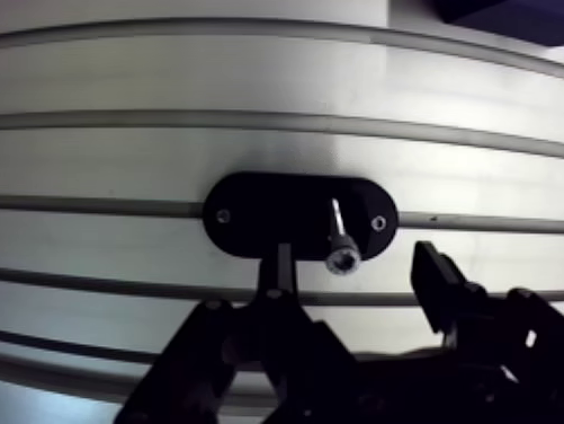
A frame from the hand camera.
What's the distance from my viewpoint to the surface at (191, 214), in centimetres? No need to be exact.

About 24 cm

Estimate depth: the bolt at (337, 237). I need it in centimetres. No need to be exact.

About 19 cm

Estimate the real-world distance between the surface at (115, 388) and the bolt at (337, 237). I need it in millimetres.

About 188 mm

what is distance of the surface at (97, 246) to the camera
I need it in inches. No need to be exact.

About 9 in

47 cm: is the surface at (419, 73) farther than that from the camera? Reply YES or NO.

NO

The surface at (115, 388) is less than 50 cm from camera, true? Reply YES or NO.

YES

